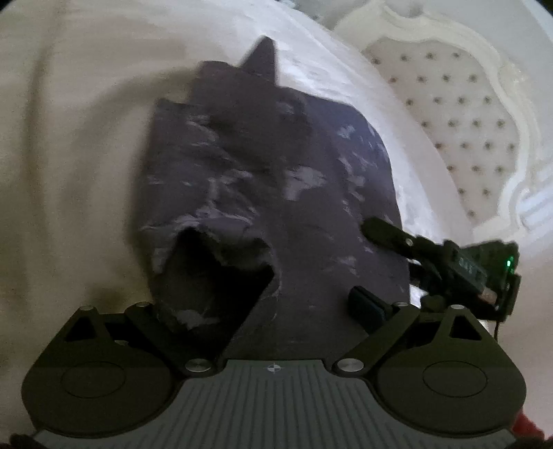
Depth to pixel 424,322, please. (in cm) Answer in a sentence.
I'd say 7.8 cm.
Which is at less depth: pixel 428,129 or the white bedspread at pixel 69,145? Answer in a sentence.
The white bedspread at pixel 69,145 is closer.
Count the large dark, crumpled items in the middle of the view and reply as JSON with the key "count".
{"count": 1}
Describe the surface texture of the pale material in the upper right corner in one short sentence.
It has a raised, embossed pattern with bumpy, curving shapes.
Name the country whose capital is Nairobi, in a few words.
Kenya
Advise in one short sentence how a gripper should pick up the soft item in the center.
Pinch a raised fold firmly and lift slowly so that it doesn't slip or snag.
